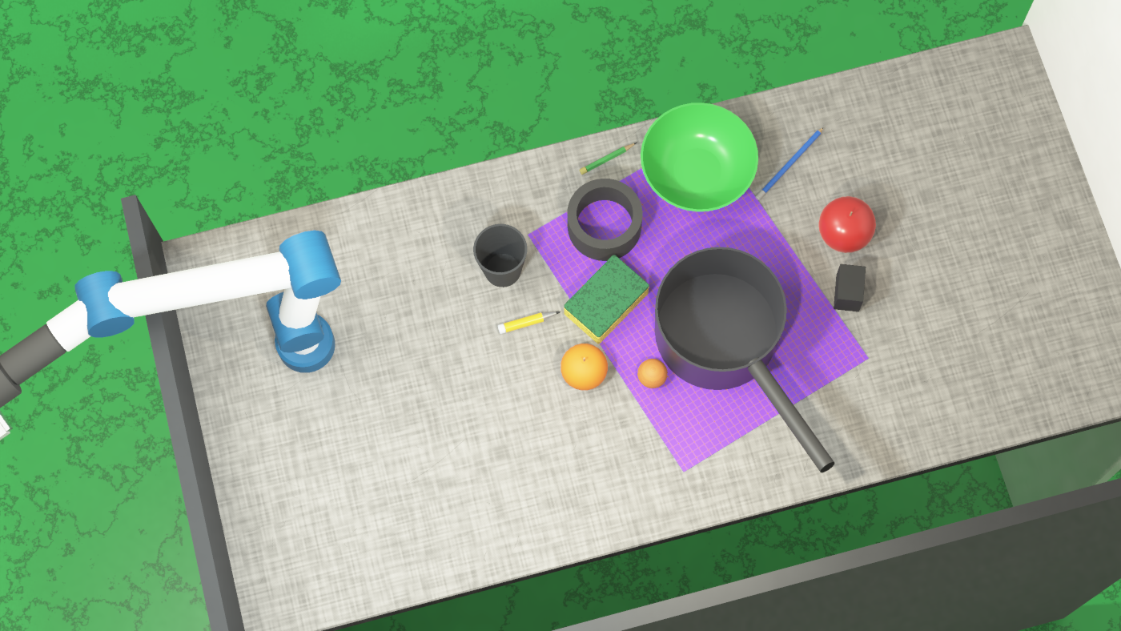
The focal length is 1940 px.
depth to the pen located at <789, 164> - 2.67 metres
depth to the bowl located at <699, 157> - 2.68 metres
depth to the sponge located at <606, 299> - 2.58 metres
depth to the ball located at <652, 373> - 2.55 metres
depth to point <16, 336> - 3.57 metres
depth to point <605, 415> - 2.57 metres
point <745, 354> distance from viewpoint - 2.59 metres
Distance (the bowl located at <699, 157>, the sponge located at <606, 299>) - 0.25 metres
